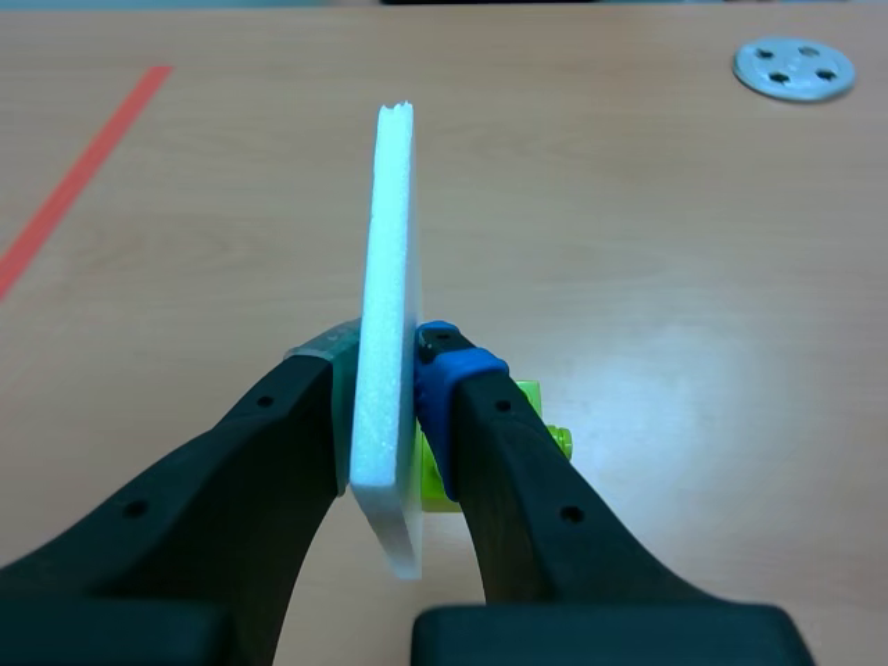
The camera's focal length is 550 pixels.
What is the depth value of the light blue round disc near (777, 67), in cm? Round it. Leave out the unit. 38
